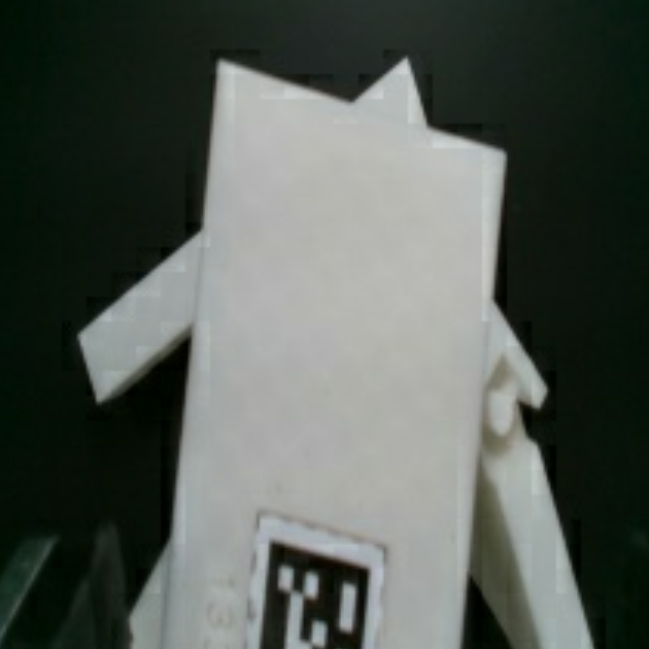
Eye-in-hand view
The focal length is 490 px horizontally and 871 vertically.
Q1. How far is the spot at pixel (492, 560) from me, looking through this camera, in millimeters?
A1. 147 mm.

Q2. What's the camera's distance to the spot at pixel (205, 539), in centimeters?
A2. 9 cm.

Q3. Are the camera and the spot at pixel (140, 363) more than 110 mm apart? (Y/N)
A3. Y.

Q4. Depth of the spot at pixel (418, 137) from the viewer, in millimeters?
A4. 93 mm.

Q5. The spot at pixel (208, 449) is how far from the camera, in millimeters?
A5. 93 mm.

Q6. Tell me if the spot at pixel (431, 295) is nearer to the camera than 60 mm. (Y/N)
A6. N.

